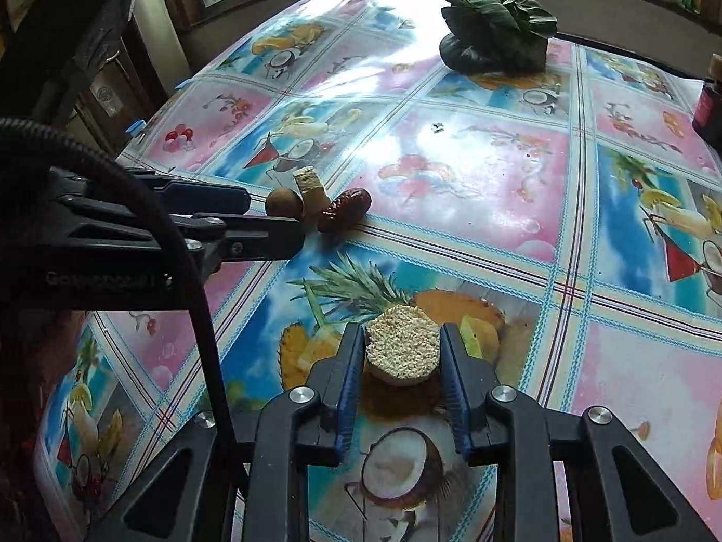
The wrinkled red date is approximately 1.7 cm in width.
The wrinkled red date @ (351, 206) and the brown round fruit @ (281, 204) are 4.0 cm apart.
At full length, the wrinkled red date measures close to 3.3 cm.
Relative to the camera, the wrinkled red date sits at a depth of 16.7 cm.
